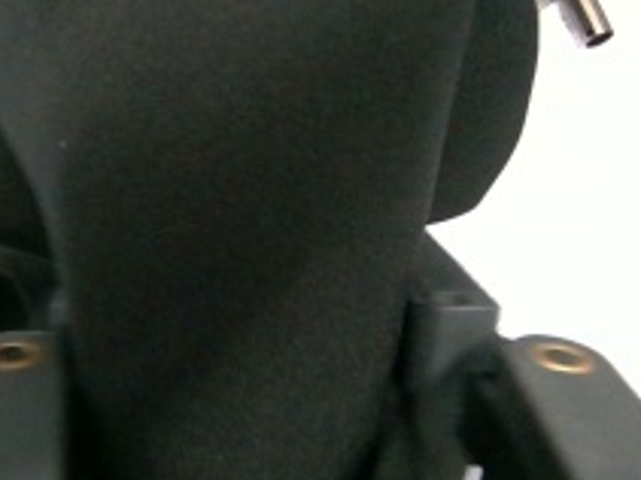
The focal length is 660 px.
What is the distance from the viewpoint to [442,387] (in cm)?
8.1

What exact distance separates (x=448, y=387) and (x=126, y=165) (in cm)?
4.6

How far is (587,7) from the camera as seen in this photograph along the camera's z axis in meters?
0.165

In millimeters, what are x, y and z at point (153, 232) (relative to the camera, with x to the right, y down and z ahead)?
(-18, -1, 68)

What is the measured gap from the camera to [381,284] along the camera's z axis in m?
0.078

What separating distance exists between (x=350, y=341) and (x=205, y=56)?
0.035m

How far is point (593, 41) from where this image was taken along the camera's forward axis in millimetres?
163

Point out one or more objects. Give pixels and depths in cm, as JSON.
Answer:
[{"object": "dark garment", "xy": [214, 195], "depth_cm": 6.9}, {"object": "metal-tipped drawstring", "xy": [587, 13], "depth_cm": 16.4}]

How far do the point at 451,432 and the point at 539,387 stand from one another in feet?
0.047

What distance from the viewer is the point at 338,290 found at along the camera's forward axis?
0.075m

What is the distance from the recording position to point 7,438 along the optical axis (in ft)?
0.190

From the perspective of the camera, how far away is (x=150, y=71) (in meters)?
0.067

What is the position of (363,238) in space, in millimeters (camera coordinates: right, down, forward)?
(4, 0, 76)

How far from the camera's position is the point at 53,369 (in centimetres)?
6.9

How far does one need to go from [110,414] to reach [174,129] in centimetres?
3.2
